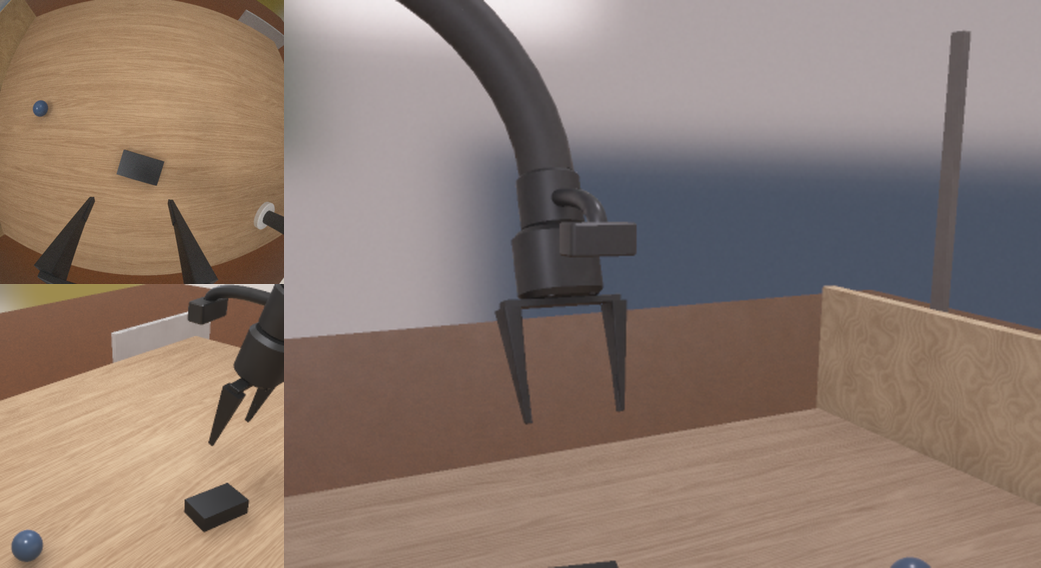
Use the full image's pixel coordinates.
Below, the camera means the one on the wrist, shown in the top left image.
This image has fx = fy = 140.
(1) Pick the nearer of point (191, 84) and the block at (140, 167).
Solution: the block at (140, 167)
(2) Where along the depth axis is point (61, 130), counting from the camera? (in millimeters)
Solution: 276 millimeters
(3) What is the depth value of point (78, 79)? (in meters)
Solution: 0.285 meters
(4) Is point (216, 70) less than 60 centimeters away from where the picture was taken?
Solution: yes
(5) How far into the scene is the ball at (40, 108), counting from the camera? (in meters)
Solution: 0.244 meters
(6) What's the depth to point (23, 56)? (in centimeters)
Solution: 28.8 centimeters
